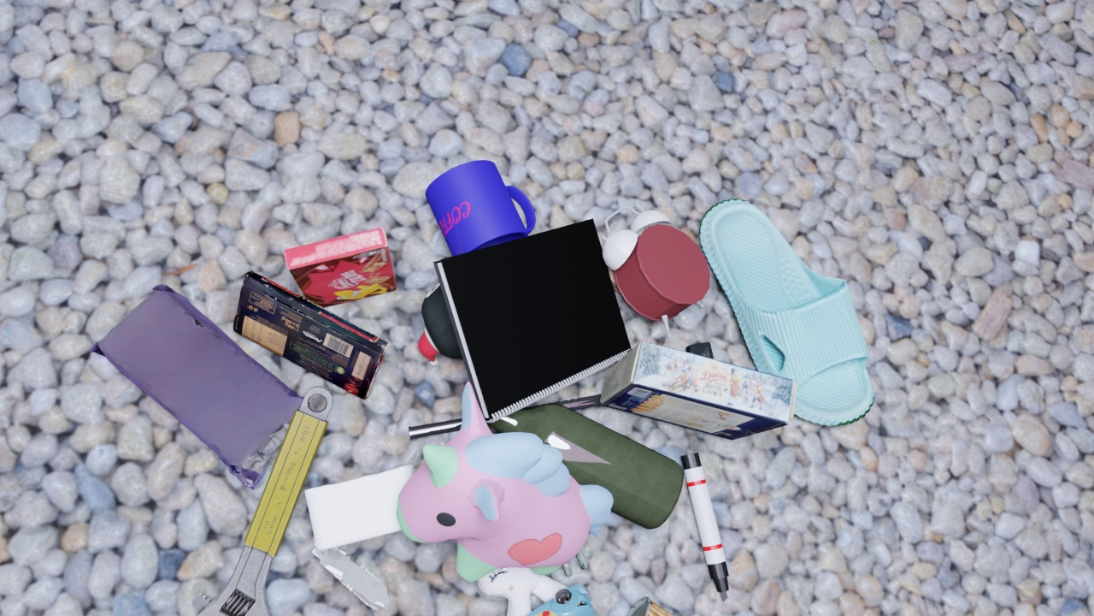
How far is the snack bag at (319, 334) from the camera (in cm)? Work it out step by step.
Opposite edges: (238, 299), (376, 373)
Actual size ≈ 15.3 cm
Apparent size = √((376 - 238)² + (373 - 299)²) = 157 px
Focal length ≈ 780 px
Depth = focal length × actual size / apparent size = 780 × 15.3 / 157 = 76.0 cm
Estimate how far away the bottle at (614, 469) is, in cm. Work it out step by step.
Opposite edges: (488, 424), (669, 515)
Actual size ≈ 19.5 cm
Apparent size = √((669 - 488)² + (515 - 424)²) = 203 px
Depth = focal length × actual size / apparent size = 780 × 19.5 / 203 = 74.9 cm
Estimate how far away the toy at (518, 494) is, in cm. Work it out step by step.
Opposite edges: (424, 446), (574, 557)
Actual size ≈ 15.7 cm
Apparent size = √((574 - 424)² + (557 - 446)²) = 187 px
Depth = focal length × actual size / apparent size = 780 × 15.7 / 187 = 65.5 cm
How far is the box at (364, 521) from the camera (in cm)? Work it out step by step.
Opposite edges: (373, 474), (374, 609)
Actual size ≈ 12.2 cm
Apparent size = √((374 - 373)² + (609 - 474)²) = 135 px
Depth = focal length × actual size / apparent size = 780 × 12.2 / 135 = 70.5 cm
